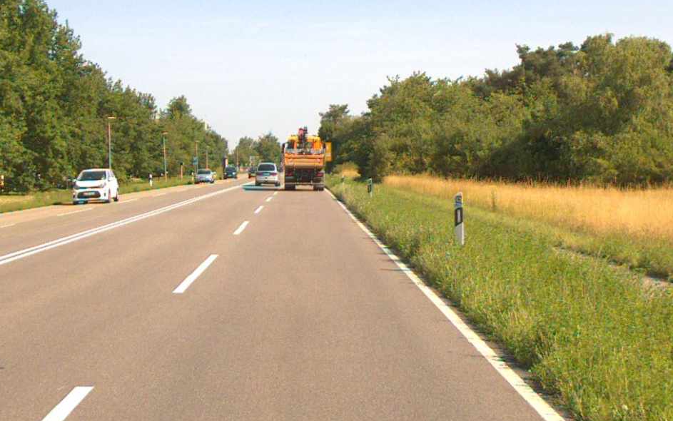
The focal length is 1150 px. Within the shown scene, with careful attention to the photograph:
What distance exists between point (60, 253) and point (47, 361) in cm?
1099

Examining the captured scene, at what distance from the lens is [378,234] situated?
2680 cm

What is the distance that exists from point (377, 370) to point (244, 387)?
3.77ft

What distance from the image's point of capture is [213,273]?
16769 mm

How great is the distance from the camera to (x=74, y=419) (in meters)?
7.16

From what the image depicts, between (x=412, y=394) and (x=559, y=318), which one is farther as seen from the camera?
(x=559, y=318)

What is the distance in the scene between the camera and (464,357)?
9538 mm

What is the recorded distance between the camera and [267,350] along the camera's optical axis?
9.94m

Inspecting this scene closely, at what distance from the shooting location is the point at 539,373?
8762 mm

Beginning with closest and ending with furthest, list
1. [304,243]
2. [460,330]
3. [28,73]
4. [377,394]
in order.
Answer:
[377,394] → [460,330] → [304,243] → [28,73]

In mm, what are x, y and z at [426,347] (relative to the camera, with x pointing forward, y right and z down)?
(10071, 784, 1139)

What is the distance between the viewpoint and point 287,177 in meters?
70.6

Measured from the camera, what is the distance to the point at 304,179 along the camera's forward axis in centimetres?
7170

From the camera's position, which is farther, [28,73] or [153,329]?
[28,73]

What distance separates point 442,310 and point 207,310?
258cm

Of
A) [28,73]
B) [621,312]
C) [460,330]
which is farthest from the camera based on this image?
[28,73]

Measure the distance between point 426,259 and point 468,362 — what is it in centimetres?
805

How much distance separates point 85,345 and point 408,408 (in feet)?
11.8

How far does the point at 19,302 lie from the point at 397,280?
209 inches

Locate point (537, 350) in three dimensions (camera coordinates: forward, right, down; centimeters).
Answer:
(920, 160, 106)

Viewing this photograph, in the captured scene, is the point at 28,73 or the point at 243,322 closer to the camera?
the point at 243,322

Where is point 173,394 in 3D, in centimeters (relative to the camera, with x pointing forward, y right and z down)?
(795, -112, 120)

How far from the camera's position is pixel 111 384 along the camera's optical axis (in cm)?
827
